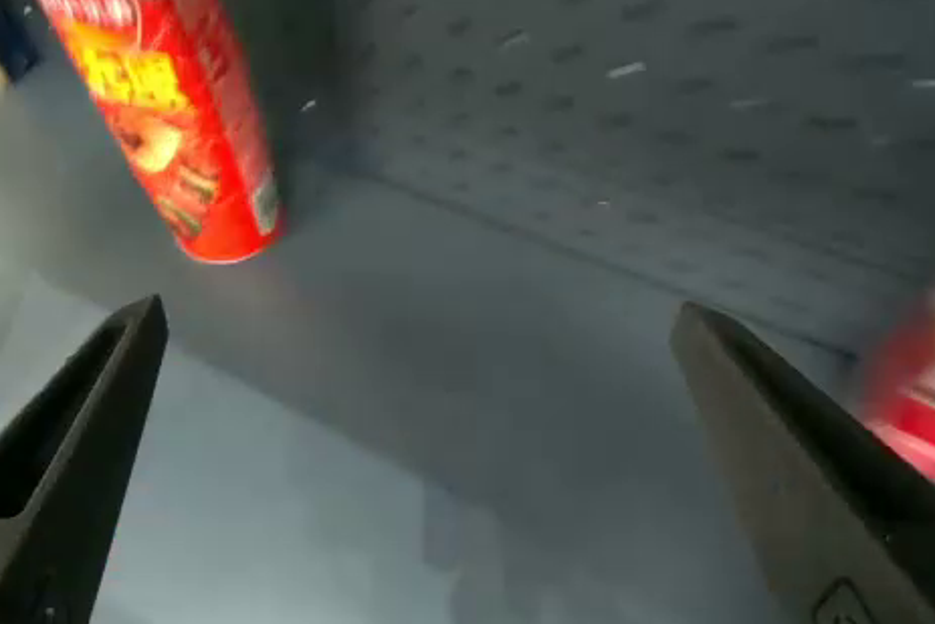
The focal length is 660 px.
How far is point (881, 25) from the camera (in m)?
0.199
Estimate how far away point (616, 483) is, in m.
0.312
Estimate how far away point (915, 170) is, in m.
0.232
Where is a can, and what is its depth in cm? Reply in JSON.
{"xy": [144, 27], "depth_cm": 26.3}
